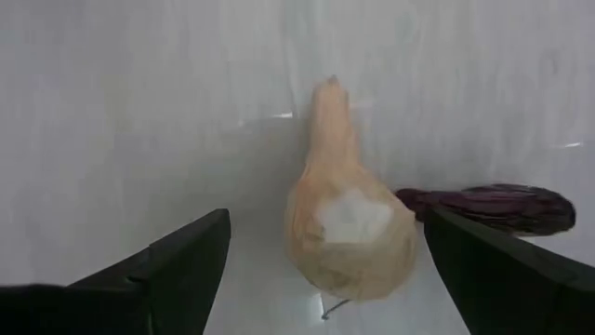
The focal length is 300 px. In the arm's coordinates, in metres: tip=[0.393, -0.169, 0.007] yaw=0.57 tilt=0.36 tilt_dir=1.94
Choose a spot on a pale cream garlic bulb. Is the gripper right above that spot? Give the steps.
Pale cream garlic bulb: pixel (351, 236)
Spot straight below the gripper: (327, 221)
Offset right in the picture: about 0.002 m
Offset up in the picture: about 0.000 m
Picture right, in the arm's axes = (cos(yaw), sin(yaw)) = (cos(0.57), sin(0.57)) = (0.842, 0.540)
Picture up, in the arm's axes = (-sin(yaw), cos(yaw)) = (-0.540, 0.842)
Move = offset right * picture right + offset up * picture up = 0.002 * (0.842, 0.540) + 0.000 * (-0.540, 0.842) = (0.002, 0.001) m
Target = tip + move = (0.393, -0.169) + (0.002, 0.001) = (0.395, -0.168) m
Distance to move = sqrt(0.002^2 + 0.001^2) = 0.002 m
Lined up (within 0.02 m)? 0.002 < 0.02, so yes
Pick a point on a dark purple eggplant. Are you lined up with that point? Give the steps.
Dark purple eggplant: pixel (522, 209)
Spot straight below the gripper: (327, 221)
Offset right in the picture: about 0.071 m
Offset up in the picture: about 0.004 m
Picture right, in the arm's axes = (cos(yaw), sin(yaw)) = (cos(0.57), sin(0.57)) = (0.842, 0.540)
Picture up, in the arm's axes = (-sin(yaw), cos(yaw)) = (-0.540, 0.842)
Move = offset right * picture right + offset up * picture up = 0.071 * (0.842, 0.540) + 0.004 * (-0.540, 0.842) = (0.058, 0.042) m
Target = tip + move = (0.393, -0.169) + (0.058, 0.042) = (0.451, -0.127) m
Distance to move = sqrt(0.058^2 + 0.042^2) = 0.072 m
Lined up (within 0.02 m)? 0.072 >= 0.02, so no
